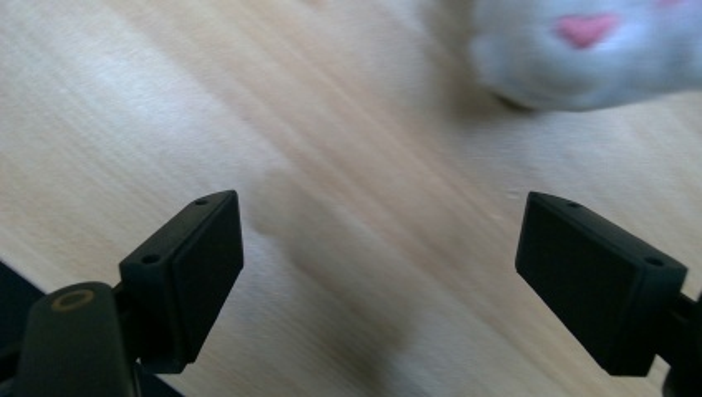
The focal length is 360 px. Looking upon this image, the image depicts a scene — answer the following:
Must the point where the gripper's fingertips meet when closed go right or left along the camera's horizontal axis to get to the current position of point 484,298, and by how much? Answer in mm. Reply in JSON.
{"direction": "right", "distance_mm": 37}

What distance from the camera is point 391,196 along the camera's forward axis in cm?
11.7

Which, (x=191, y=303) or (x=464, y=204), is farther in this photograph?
(x=464, y=204)

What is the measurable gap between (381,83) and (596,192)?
78 mm

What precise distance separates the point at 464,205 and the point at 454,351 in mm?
51

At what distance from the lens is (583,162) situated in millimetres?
114

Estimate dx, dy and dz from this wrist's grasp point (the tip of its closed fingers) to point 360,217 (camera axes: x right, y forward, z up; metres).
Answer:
(-0.006, 0.006, 0.000)

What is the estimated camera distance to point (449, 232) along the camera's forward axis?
4.66 inches

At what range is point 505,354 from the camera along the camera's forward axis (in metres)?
0.125

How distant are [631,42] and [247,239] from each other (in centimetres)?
11.0

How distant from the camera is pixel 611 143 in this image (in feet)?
0.371

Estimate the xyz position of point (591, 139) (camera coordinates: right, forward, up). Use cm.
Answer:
(7.6, 11.3, 1.9)

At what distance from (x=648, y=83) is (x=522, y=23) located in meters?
0.031

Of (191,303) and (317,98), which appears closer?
(191,303)

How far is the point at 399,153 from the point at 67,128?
107mm

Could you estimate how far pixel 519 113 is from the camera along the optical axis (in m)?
0.112

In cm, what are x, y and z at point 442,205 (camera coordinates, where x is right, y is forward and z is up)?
(3.0, 11.7, -0.3)

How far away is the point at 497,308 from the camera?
0.122 metres

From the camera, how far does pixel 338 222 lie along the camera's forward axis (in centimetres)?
11.8

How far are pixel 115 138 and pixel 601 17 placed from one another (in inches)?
5.18

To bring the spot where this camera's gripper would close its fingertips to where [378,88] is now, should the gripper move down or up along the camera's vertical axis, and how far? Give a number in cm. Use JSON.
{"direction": "up", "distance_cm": 4.1}

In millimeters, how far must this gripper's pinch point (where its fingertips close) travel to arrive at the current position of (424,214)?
16

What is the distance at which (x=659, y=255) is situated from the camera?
6.3cm

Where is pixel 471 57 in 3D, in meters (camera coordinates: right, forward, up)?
(0.037, 0.110, 0.043)

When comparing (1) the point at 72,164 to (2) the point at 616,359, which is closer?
(2) the point at 616,359
